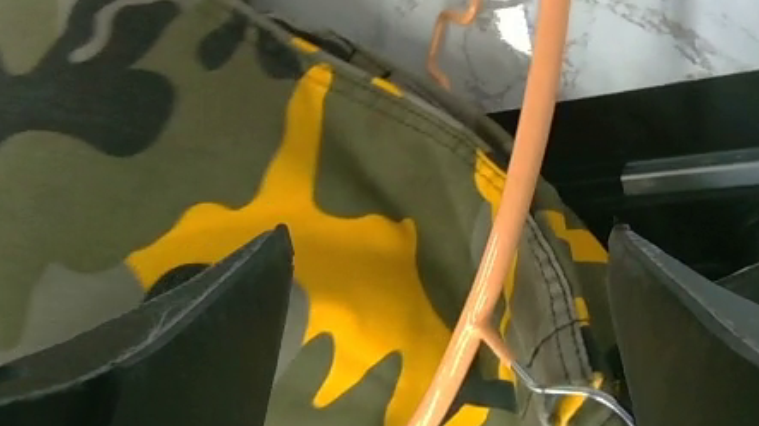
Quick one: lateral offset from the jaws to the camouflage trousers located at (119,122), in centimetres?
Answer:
10.3 centimetres to the left
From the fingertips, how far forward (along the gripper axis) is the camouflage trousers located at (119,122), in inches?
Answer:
2.4 inches
